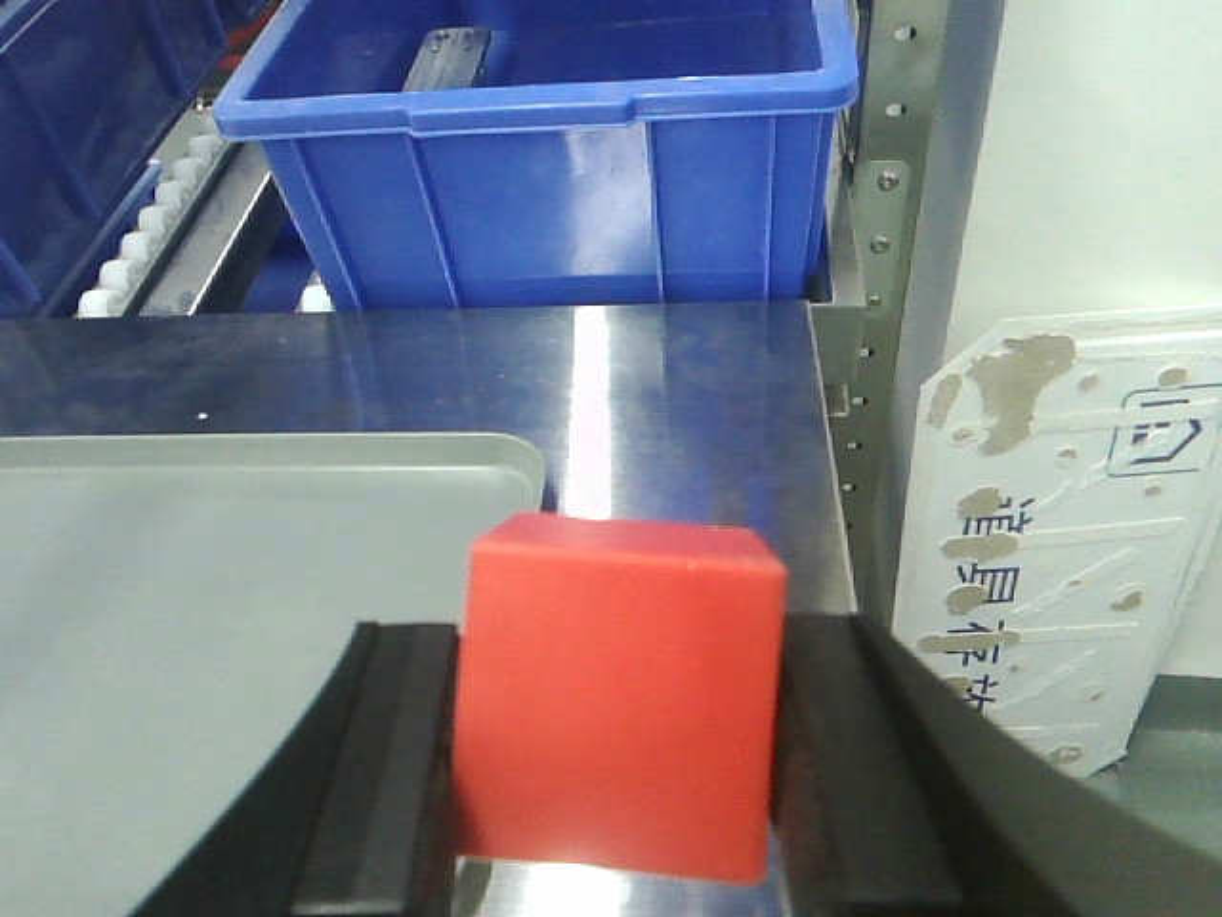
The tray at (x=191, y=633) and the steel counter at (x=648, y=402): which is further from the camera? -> steel counter
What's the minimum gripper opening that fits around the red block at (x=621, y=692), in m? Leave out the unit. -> 0.033
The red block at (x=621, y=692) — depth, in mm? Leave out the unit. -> 99
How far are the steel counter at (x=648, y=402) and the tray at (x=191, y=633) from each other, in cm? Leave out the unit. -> 24.9
